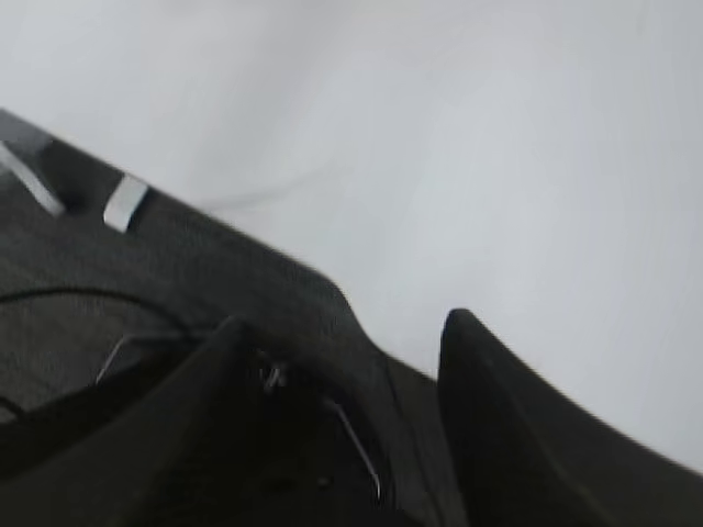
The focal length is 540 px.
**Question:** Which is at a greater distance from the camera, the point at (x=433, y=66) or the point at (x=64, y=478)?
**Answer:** The point at (x=433, y=66) lies farther out.

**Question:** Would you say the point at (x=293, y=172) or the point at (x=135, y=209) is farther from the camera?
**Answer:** The point at (x=135, y=209), it's more distant.

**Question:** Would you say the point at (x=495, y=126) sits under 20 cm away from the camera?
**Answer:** no

